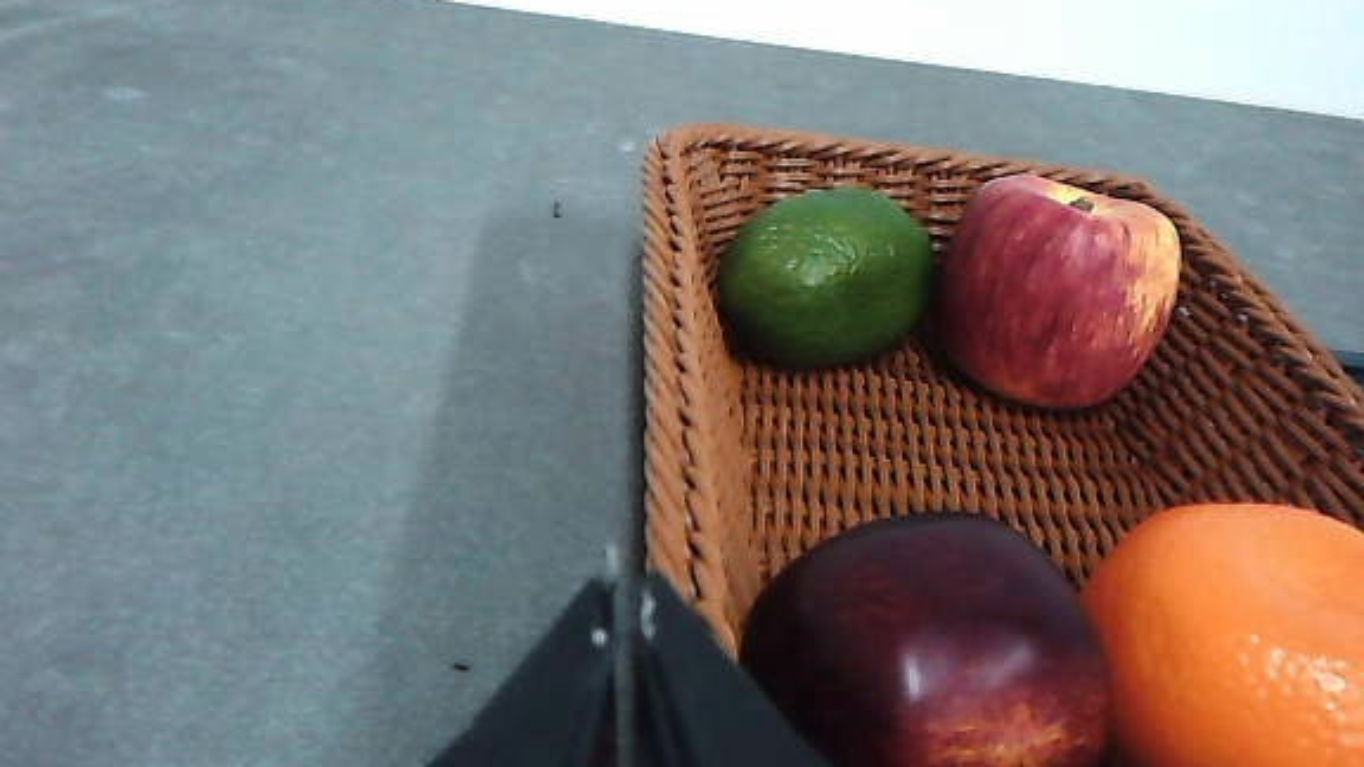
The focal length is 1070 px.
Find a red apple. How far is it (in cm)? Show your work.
Position in the image: (1062, 273)
Edges: (1027, 403), (1082, 190)
Span in the image = sqrt((1082 - 1027)**2 + (403 - 190)**2) = 220 px
Real span ~ 7.0 cm
Depth = focal length * real span / span in the image = 1070 * 7.0 / 220 = 34.0 cm
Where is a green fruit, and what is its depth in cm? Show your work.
Position in the image: (825, 273)
Edges: (718, 276), (929, 276)
Span in the image = 929 - 718 = 211 px
Real span ~ 6.9 cm
Depth = focal length * real span / span in the image = 1070 * 6.9 / 211 = 35.0 cm
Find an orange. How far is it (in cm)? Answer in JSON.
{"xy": [1225, 609], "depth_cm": 21.2}
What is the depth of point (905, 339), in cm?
37.1
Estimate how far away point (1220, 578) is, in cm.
21.8
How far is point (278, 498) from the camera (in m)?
0.298
